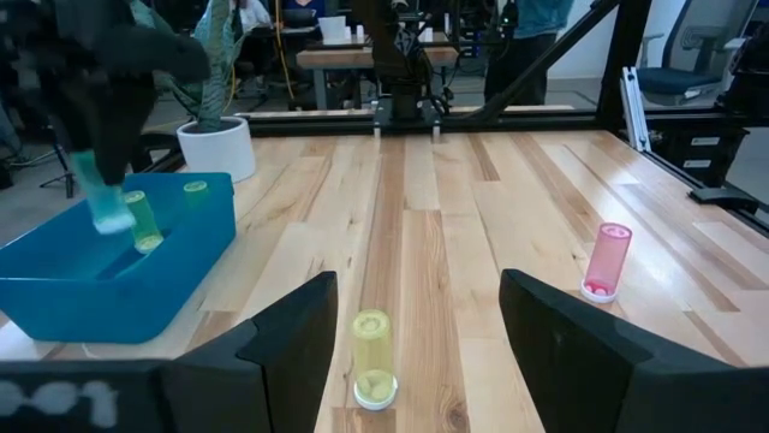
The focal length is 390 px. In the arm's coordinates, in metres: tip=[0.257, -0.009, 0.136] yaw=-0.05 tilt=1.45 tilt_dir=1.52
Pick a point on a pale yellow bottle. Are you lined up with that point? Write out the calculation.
Pale yellow bottle: at (375, 389)
Spot straight below the gripper: below the image
Gap right in the image ≈ -0.021 m
Gap up in the image ≈ 0.078 m
Image right, in the arm's axes = (cos(yaw), sin(yaw)) = (cos(-0.05), sin(-0.05)) = (0.999, -0.050)
Image up, in the arm's axes = (-sin(yaw), cos(yaw)) = (0.050, 0.999)
Move = gap right * image right + gap up * image up = -0.021 * (0.999, -0.050) + 0.078 * (0.050, 0.999) = (-0.017, 0.079) m
New position = tip + move = (0.257, -0.009) + (-0.017, 0.079) = (0.240, 0.070) m
Length of the move = sqrt((-0.017)^2 + 0.079^2) = 0.081 m
Lined up (within 0.02 m)? 0.081 >= 0.02, so no
